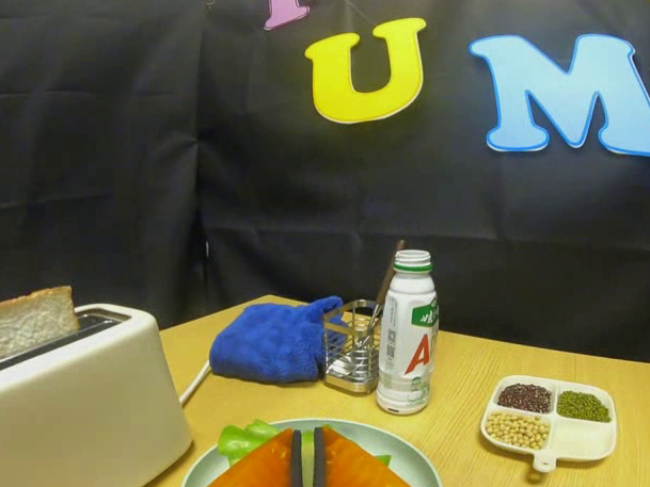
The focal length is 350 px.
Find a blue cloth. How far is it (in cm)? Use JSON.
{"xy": [275, 339], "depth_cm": 47.1}
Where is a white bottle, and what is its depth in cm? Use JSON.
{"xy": [409, 334], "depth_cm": 34.1}
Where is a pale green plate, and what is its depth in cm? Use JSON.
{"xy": [416, 467], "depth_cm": 24.9}
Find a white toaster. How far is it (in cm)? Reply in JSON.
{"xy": [67, 419], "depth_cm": 18.3}
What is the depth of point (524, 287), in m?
0.53
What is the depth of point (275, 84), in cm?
76.9
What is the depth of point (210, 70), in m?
0.91
